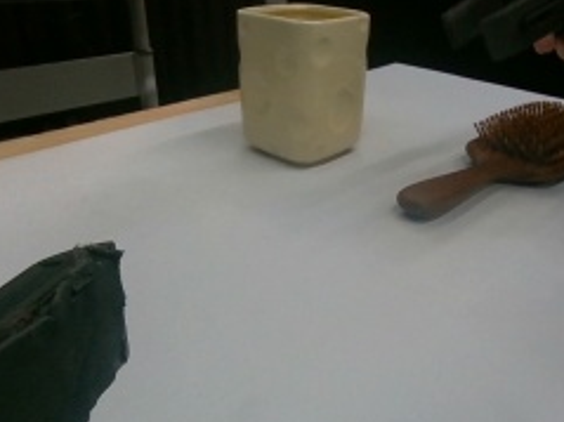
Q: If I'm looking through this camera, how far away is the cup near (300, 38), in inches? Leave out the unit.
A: 14.0
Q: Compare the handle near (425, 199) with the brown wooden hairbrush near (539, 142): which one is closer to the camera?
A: handle
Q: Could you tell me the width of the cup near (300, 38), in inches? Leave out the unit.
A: 3.8
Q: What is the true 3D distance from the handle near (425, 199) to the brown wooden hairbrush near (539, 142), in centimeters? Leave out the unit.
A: 13.8
